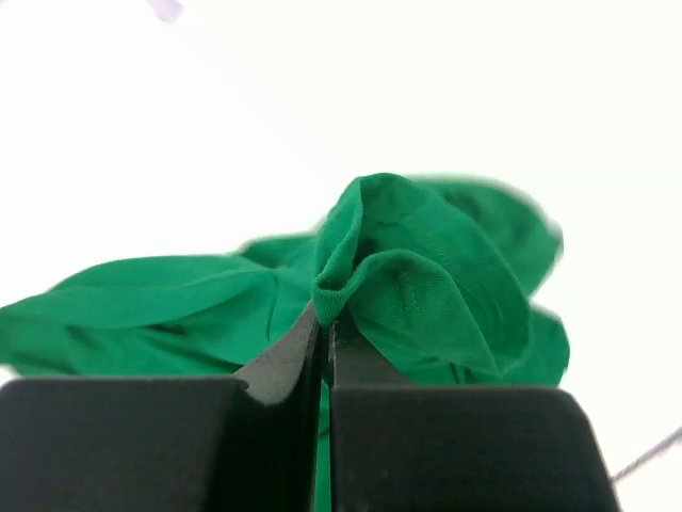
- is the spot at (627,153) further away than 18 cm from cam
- Yes.
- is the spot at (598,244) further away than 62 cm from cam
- No.
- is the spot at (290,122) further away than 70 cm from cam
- No.
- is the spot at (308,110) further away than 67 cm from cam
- No.
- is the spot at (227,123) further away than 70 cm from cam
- No.
